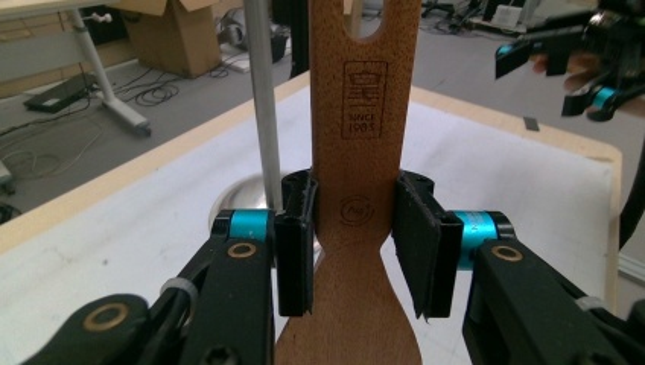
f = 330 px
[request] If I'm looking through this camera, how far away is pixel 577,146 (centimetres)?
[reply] 54.4
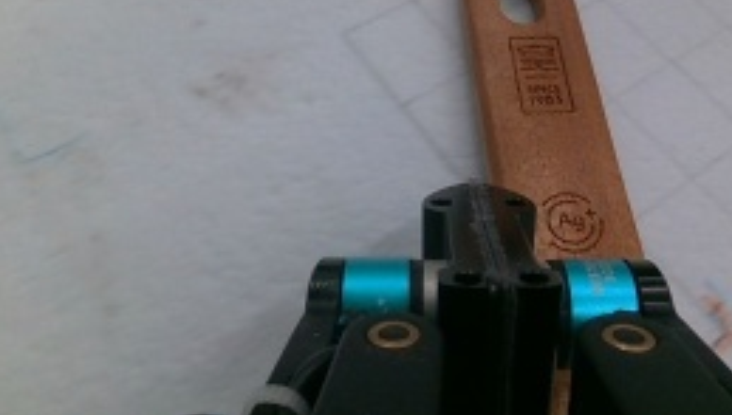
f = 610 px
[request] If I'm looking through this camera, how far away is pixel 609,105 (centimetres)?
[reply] 12.8
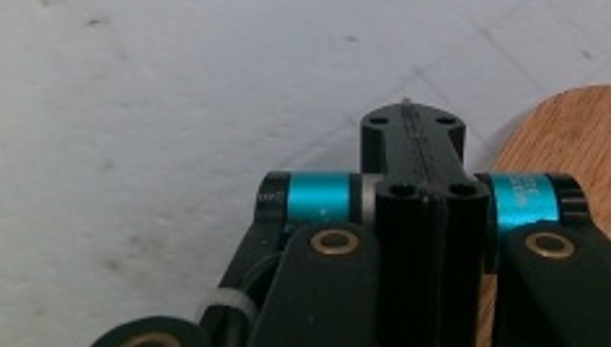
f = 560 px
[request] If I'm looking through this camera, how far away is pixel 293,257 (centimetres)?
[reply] 6.8
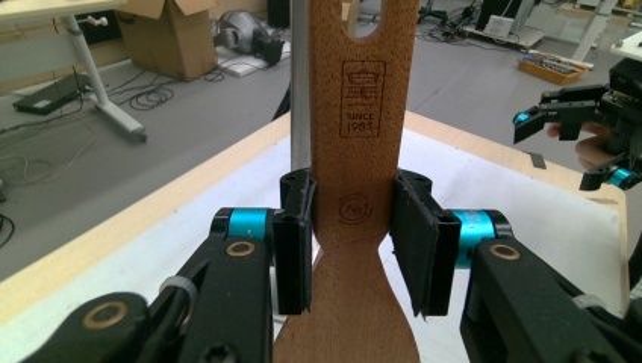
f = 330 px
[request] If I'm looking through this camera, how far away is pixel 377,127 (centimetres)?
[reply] 8.9
